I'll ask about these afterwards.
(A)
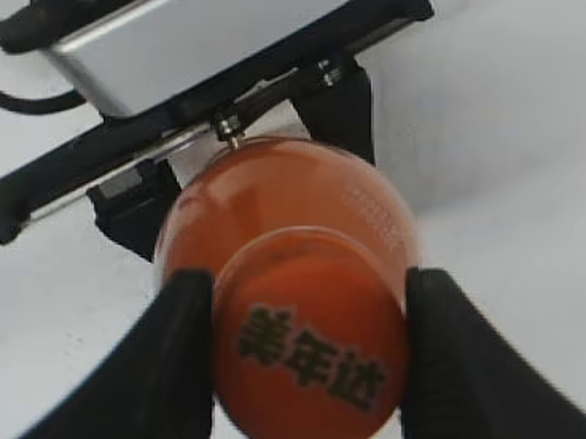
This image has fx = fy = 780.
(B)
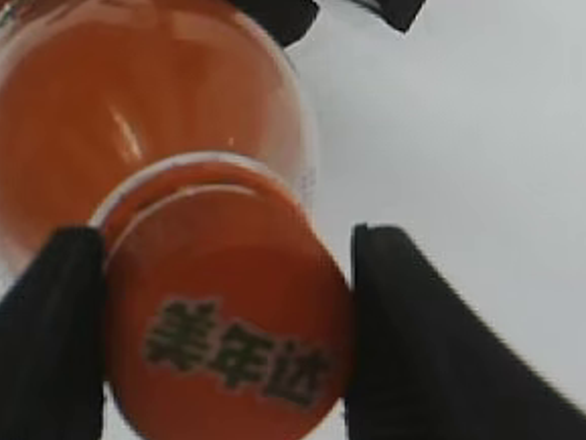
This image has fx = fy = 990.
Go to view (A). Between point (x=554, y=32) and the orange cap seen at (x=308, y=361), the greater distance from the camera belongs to point (x=554, y=32).
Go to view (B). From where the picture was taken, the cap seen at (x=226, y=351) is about 11.2 cm away.
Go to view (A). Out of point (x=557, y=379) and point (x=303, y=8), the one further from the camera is point (x=557, y=379).
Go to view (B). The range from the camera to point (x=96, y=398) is 11.0 cm.
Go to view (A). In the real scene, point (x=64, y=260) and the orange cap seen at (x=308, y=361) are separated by 26.2 cm, point to point.
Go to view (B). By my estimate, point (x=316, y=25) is 37.2 cm from the camera.
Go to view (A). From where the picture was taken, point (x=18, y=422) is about 36.0 cm away.
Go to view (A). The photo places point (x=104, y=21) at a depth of 18.2 cm.
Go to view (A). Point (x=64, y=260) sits 35.4 cm from the camera.
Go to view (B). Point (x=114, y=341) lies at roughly 11.3 cm from the camera.
